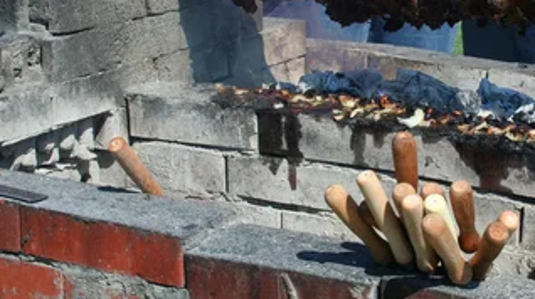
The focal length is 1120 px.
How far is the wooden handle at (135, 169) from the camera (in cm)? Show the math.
Endpoints: (112, 139), (158, 196)
True size ≈ 20.6 cm
Apparent size = √((158 − 112)² + (196 − 139)²) = 73 px
Depth = focal length × true size ÷ apparent size = 1120 × 20.6 ÷ 73 = 316.1 cm
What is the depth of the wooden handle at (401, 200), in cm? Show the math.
Endpoints: (400, 182), (415, 206)
True size ≈ 6.1 cm
Apparent size = √((415 − 400)² + (206 − 182)²) = 28 px
Depth = focal length × true size ÷ apparent size = 1120 × 6.1 ÷ 28 = 244.0 cm
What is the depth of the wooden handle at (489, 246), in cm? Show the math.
Endpoints: (506, 227), (473, 280)
True size ≈ 13.6 cm
Apparent size = √((506 − 473)² + (280 − 227)²) = 62 px
Depth = focal length × true size ÷ apparent size = 1120 × 13.6 ÷ 62 = 245.7 cm
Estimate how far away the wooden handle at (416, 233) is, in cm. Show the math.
Endpoints: (408, 194), (427, 273)
True size ≈ 17.7 cm
Apparent size = √((427 − 408)² + (273 − 194)²) = 81 px
Depth = focal length × true size ÷ apparent size = 1120 × 17.7 ÷ 81 = 244.7 cm
